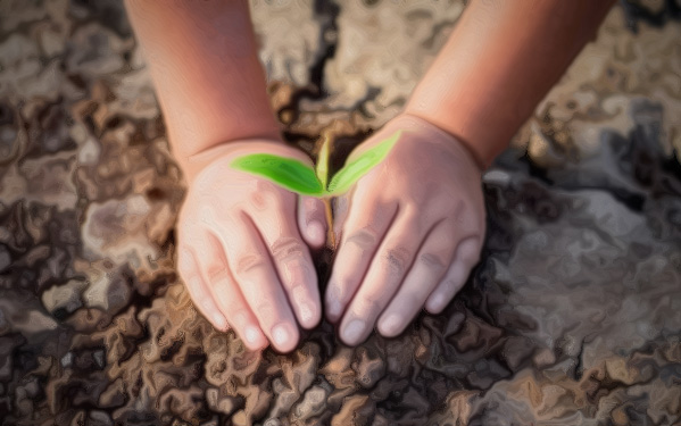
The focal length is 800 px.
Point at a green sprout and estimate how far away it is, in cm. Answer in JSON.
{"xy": [315, 176], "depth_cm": 45.8}
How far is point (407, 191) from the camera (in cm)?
43.5
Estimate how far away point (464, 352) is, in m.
0.413
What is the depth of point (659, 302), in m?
0.420
